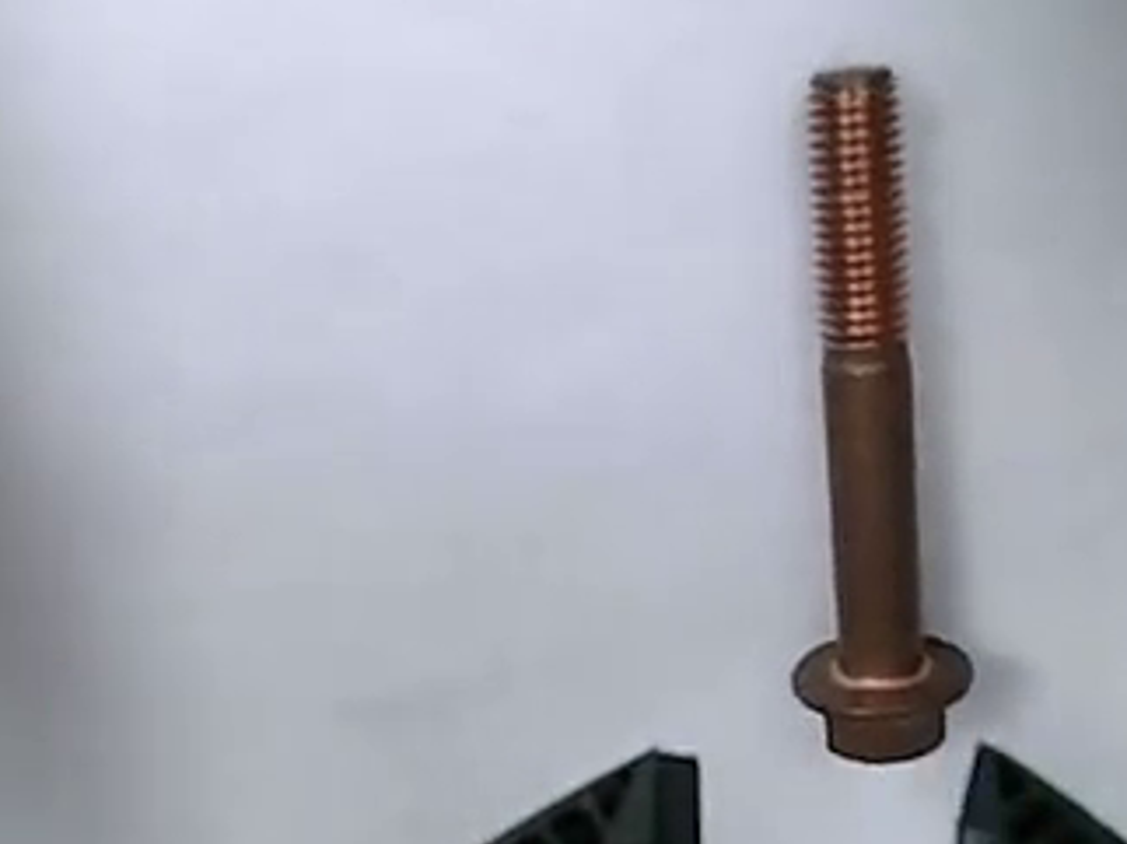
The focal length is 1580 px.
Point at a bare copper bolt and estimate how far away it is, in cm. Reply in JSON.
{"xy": [873, 411], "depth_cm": 16.5}
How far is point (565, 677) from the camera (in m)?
0.191
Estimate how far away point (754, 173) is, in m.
0.165
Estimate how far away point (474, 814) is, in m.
0.200
